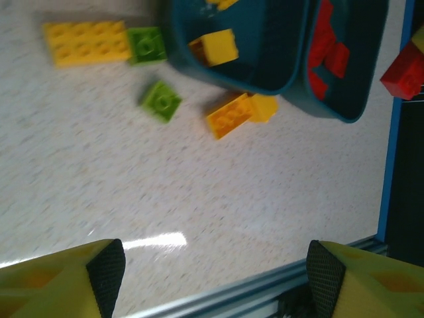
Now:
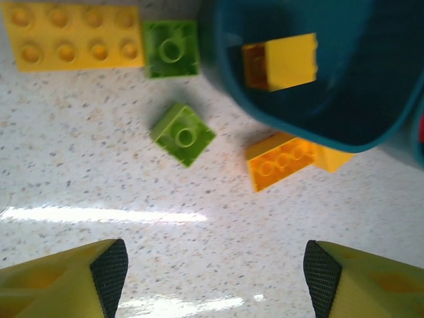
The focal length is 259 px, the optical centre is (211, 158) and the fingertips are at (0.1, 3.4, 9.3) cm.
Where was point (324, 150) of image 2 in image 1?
[256, 105]
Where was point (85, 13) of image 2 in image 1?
[91, 26]
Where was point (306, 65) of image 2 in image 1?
[230, 48]
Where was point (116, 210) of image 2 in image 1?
[121, 165]
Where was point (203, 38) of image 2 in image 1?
[165, 35]
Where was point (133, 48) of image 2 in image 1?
[123, 45]
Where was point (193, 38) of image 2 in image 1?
[158, 37]
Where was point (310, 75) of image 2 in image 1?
[235, 54]
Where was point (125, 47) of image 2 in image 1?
[118, 45]
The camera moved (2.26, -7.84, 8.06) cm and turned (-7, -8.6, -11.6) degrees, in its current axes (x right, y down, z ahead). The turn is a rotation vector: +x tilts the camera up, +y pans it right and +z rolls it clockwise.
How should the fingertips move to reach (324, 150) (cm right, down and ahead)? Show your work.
Same point in image 1: (256, 105)
Lens distortion: small
Without the rotation = (256, 105) rotated by (7, 8.6, 11.6) degrees = (313, 83)
Disparity in y = 83 - 150 = -67 px
Pixels from centre = 83 - 158 = -75 px
Depth = (focal length * move down - pixels from centre * move ahead) / disparity = (259 * (-7.84) - (-75) * 8.06) / (-67) = (-2030.56 - (-604.5)) / (-67) = -1426.06 / (-67) = 21.3 cm
Right of the camera = (x - centre x) * depth / focal length = (324 - 211) * 21.3 / 259 = 9.3 cm
Down from the camera = (y - centre y) * depth / focal length = (150 - 158) * 21.3 / 259 = -0.7 cm
From the fingertips = (right, down, depth) - fingertips = (9.3, -0.7, 21.3) - (0.1, 3.4, 9.3) = (9.2, -4.1, 12.0) cm
Between the fingers? no
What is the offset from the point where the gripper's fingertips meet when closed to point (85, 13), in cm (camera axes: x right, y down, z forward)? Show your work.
Same point in image 1: (91, 26)
Lens distortion: small
Without the rotation = (91, 26) rotated by (7, 8.6, 11.6) degrees = (160, -27)
Disparity in x = 160 - 85 = 75 px
Pixels from centre = 160 - 211 = -51 px
Depth = (focal length * move right - pixels from centre * move ahead) / disparity = (259 * 2.26 - (-51) * 8.06) / 75 = (585.34 - (-411.06)) / 75 = 996.4 / 75 = 13.3 cm
Right of the camera: about -6.6 cm
Down from the camera: about -7.6 cm
From the fingertips = (right, down, depth) - fingertips = (-6.6, -7.6, 13.3) - (0.1, 3.4, 9.3) = (-6.7, -11.0, 4.0) cm
Between the fingers? no
